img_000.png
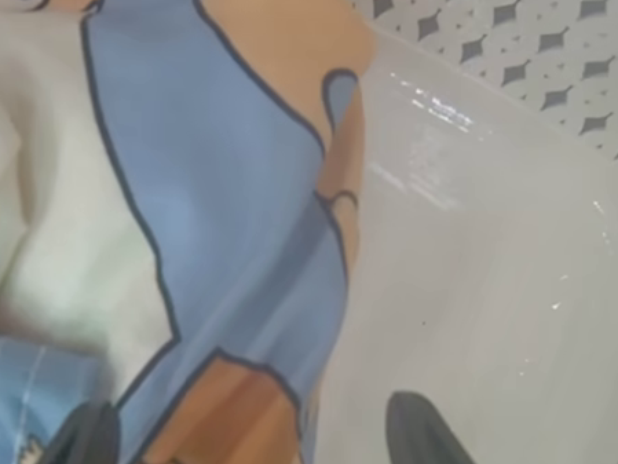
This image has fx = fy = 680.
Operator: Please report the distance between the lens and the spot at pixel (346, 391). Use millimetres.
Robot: ~182 mm.
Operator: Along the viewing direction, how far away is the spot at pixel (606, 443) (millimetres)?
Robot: ~171 mm.
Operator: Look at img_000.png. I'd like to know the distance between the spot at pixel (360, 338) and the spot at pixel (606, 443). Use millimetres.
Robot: ~68 mm.
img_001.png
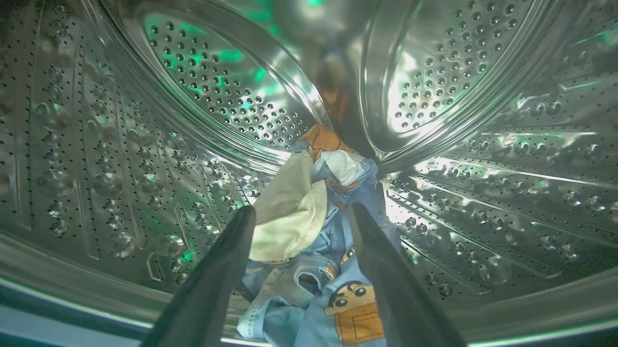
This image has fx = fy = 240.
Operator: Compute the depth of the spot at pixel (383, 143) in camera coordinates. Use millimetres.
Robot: ~372 mm.
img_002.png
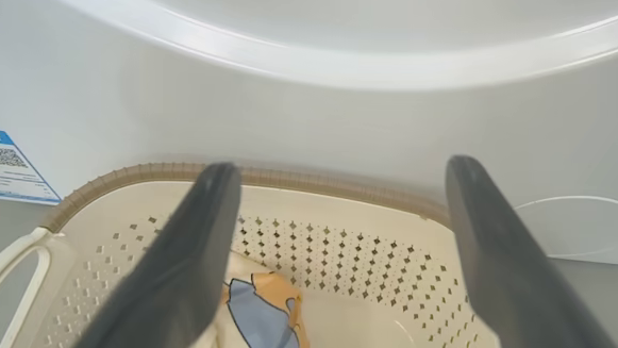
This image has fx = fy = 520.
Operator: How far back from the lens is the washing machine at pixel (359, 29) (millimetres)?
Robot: ~261 mm.
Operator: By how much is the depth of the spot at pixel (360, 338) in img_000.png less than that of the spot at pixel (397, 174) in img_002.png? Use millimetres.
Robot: 169 mm.
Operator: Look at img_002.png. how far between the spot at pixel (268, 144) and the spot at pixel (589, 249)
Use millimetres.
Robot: ~274 mm.
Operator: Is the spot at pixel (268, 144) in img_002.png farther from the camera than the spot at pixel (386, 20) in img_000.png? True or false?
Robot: True.
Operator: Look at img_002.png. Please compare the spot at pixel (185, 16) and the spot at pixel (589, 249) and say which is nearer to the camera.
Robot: The spot at pixel (185, 16).
